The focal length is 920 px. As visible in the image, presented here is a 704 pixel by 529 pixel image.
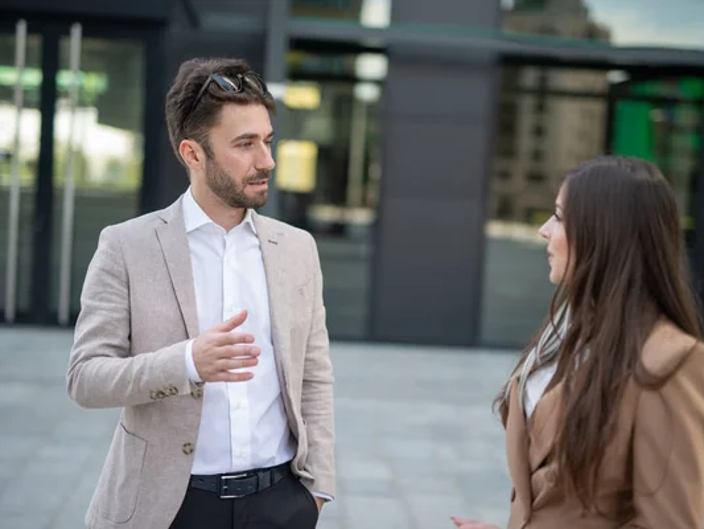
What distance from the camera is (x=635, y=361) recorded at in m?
1.75

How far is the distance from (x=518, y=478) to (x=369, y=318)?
799 cm

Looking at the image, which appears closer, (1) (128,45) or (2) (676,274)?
(2) (676,274)

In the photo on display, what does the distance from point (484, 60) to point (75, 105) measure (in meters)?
4.27

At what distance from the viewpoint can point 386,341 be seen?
32.5 ft

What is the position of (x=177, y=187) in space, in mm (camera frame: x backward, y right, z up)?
(-9707, -1837, 814)

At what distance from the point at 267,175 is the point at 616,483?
1119mm

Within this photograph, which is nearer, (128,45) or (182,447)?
(182,447)

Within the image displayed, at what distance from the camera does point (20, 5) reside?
890cm

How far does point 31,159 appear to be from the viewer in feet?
31.0

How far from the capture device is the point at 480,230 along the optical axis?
980cm

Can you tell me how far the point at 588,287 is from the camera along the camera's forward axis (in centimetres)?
184

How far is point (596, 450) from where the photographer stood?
1.76m

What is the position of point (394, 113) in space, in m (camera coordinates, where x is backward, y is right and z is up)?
(-9.69, 0.44, 1.59)

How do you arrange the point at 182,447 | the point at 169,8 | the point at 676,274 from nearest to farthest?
the point at 676,274 < the point at 182,447 < the point at 169,8

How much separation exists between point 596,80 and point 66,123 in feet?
18.7

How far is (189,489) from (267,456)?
0.20 metres

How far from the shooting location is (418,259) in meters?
9.80

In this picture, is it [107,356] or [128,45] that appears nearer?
[107,356]

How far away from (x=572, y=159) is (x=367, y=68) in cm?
252

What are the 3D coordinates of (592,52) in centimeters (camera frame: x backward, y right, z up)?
(-950, 247, 218)

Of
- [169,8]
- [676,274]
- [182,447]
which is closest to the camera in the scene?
[676,274]

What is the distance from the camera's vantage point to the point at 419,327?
9.87 metres
